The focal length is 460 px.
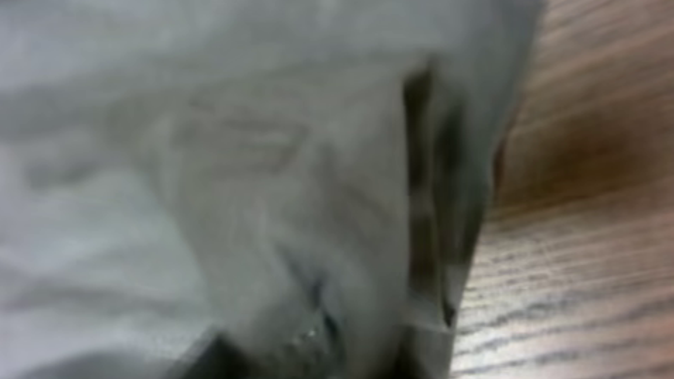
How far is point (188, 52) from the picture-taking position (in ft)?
0.433

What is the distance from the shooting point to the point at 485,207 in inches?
4.83

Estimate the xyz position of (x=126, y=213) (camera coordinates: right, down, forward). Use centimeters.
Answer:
(-7.2, 0.8, 15.1)

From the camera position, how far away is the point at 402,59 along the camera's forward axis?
11.6 centimetres

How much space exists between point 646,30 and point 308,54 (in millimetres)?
77

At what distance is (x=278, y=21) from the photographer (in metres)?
0.123

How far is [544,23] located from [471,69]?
0.019m

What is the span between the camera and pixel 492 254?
0.413ft

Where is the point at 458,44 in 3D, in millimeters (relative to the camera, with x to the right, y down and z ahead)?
(29, -35, 112)

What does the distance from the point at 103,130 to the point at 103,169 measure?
1.4 centimetres

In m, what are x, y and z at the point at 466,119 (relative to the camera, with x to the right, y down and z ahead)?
(0.032, -0.018, 0.117)

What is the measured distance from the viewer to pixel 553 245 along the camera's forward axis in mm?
121

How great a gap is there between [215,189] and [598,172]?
10.2cm

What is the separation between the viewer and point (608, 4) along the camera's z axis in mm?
104

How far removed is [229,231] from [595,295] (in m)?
0.100

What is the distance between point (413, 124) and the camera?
11.8cm

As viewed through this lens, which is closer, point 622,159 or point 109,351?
point 622,159

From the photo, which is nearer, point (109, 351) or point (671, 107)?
point (671, 107)

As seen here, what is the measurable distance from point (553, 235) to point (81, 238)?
153 mm

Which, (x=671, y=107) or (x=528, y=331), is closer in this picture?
(x=671, y=107)

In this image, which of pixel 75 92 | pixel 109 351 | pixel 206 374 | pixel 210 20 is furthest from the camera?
pixel 109 351

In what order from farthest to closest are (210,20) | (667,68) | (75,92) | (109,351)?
(109,351) > (75,92) > (210,20) > (667,68)

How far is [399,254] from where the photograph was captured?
0.123 meters
